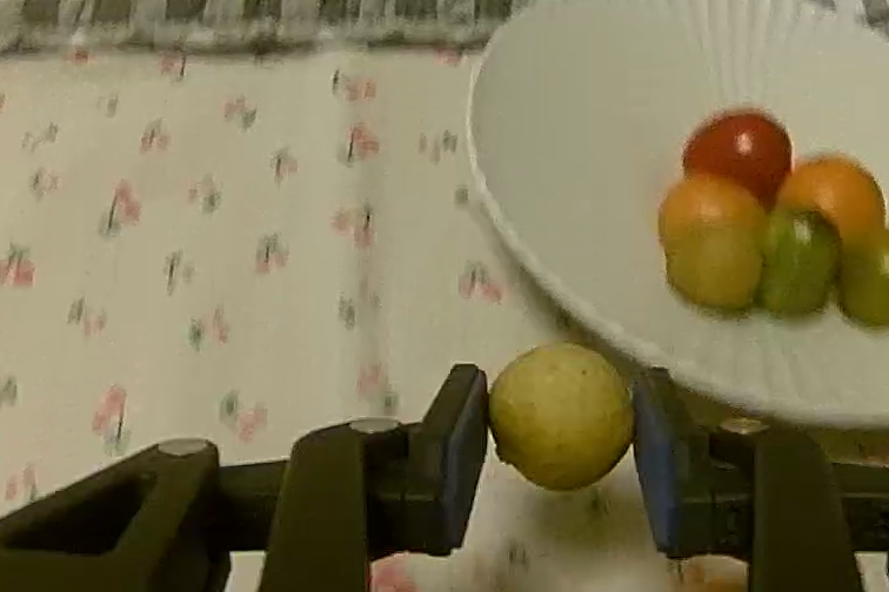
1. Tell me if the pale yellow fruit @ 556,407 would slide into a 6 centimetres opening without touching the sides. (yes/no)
Yes.
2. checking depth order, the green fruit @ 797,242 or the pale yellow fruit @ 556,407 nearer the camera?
The pale yellow fruit.
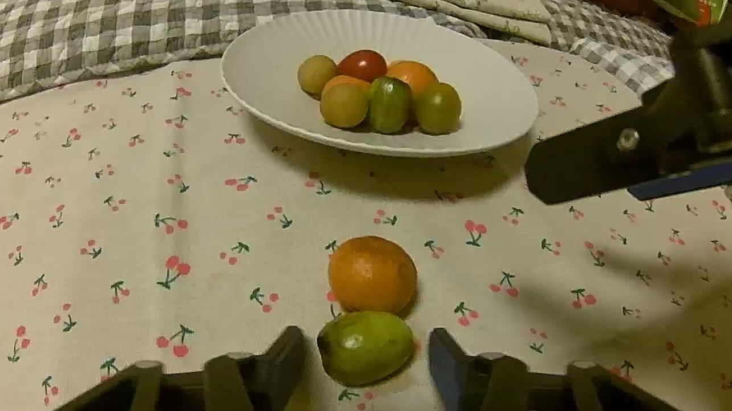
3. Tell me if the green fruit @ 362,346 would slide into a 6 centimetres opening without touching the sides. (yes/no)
Yes.
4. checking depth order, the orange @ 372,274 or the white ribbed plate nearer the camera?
The orange.
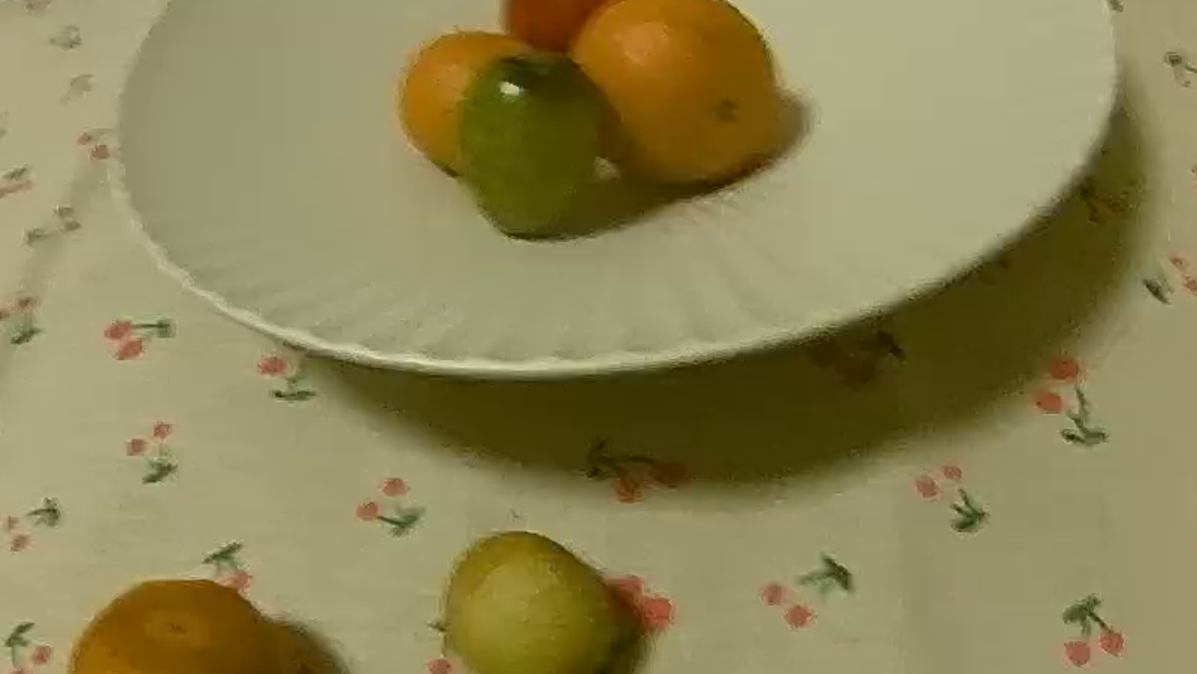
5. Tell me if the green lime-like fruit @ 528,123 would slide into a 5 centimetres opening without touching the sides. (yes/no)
Yes.
